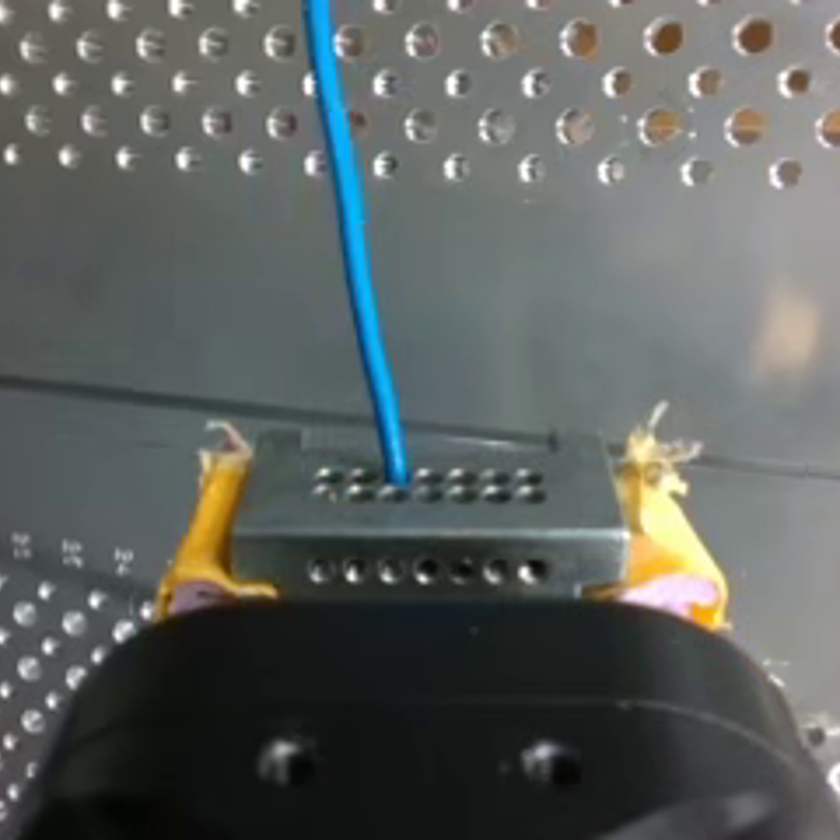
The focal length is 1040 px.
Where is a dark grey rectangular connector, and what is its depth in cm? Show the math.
Pixel: (502, 526)
Edge pixels: (239, 514), (621, 514)
Size in the image = 621 − 239 = 382 px
Physical size ≈ 4.2 cm
Distance = focal length × physical size ÷ size in the image = 1040 × 4.2 ÷ 382 = 11.4 cm
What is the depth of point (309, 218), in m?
0.287
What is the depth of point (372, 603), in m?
0.087
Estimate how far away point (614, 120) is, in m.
0.253
